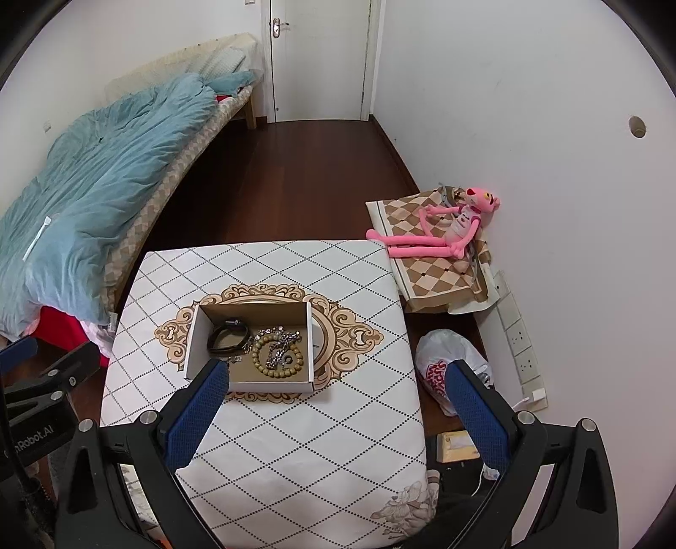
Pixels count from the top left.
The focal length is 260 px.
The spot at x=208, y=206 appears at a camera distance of 129.0 cm.
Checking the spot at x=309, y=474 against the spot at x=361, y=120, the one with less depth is the spot at x=309, y=474.
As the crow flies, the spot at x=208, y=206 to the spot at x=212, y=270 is 101.5 cm.
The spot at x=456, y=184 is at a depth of 91.5 cm.
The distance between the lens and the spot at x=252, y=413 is 34.4 cm.
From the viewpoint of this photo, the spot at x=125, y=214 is 52.2 cm away.
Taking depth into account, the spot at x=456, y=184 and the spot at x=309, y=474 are 105.7 cm apart.
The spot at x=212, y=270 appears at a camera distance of 49.1 cm.
